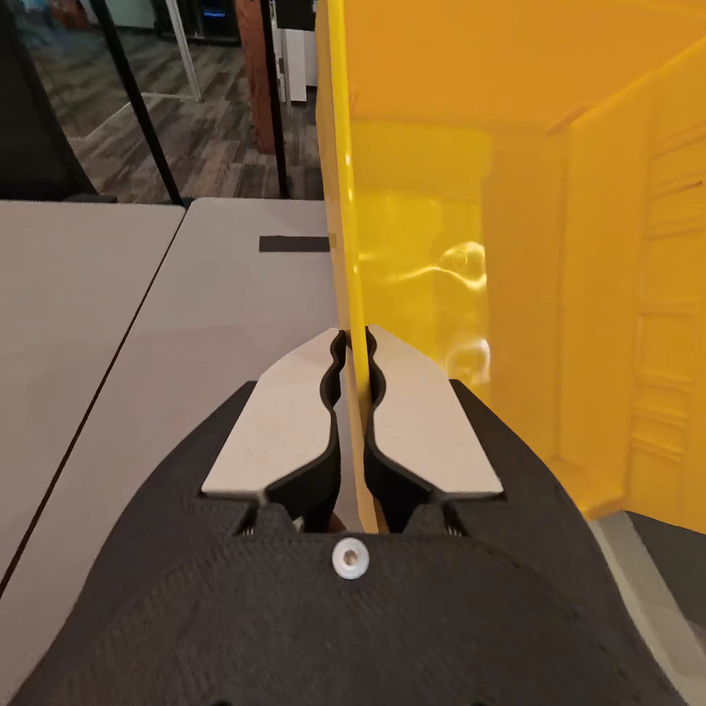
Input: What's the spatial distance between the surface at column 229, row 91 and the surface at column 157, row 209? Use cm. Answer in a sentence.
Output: A straight line from the surface at column 229, row 91 to the surface at column 157, row 209 would be 406.8 centimeters long.
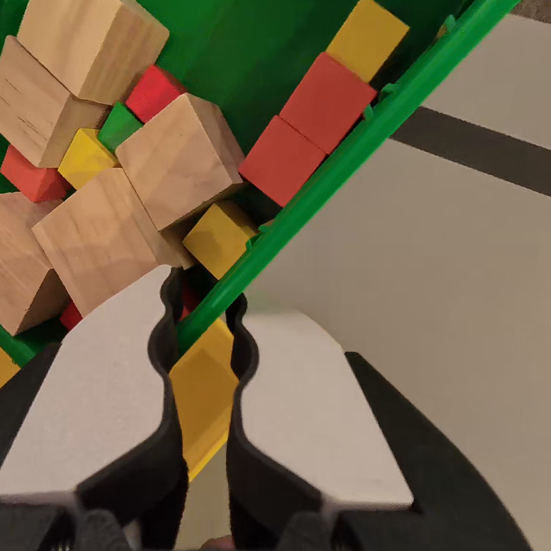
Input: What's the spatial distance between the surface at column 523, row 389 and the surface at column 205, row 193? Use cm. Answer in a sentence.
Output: A straight line from the surface at column 523, row 389 to the surface at column 205, row 193 would be 32.3 centimeters long.
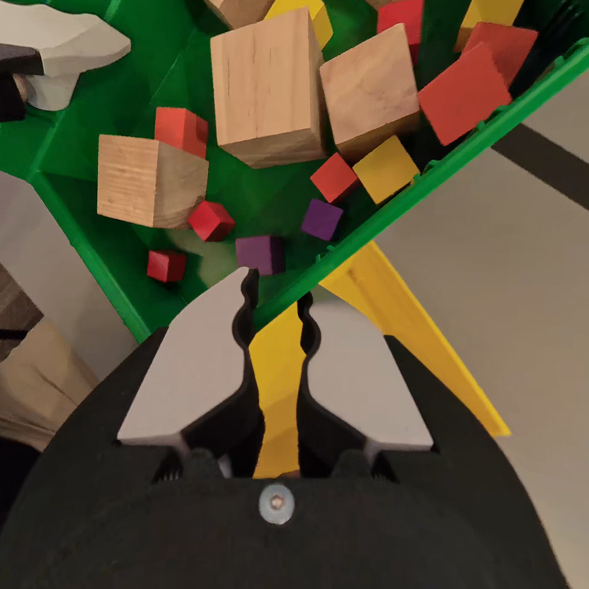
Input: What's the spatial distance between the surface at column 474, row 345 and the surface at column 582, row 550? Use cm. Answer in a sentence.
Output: A straight line from the surface at column 474, row 345 to the surface at column 582, row 550 would be 22.1 centimeters long.
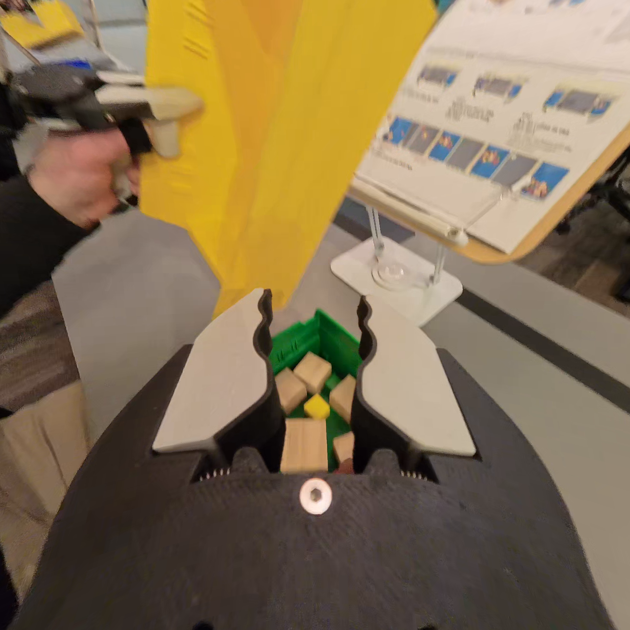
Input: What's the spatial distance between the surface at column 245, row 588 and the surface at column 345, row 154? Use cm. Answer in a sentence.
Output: A straight line from the surface at column 245, row 588 to the surface at column 345, row 154 would be 23.8 centimeters long.
